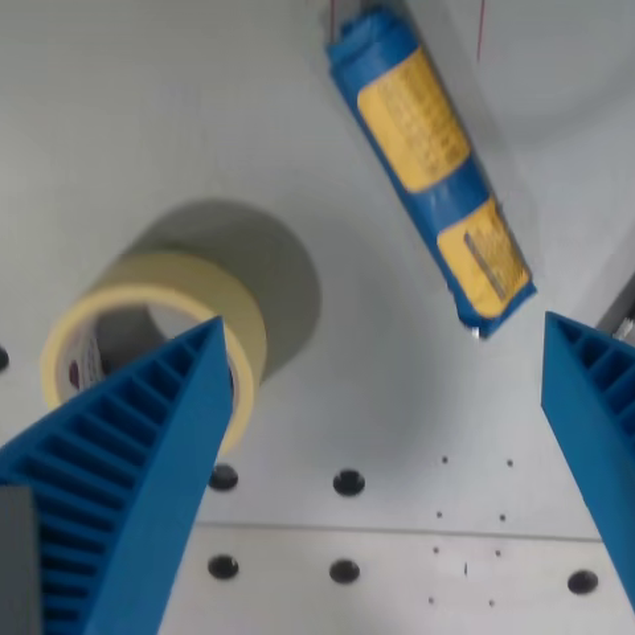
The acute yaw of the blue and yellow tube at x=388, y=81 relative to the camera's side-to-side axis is 60 deg.
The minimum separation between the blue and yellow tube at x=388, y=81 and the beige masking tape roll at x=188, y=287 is 87 mm.
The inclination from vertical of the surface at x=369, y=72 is 73 deg.
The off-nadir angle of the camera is 23 deg.
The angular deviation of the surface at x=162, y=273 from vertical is 1 deg.
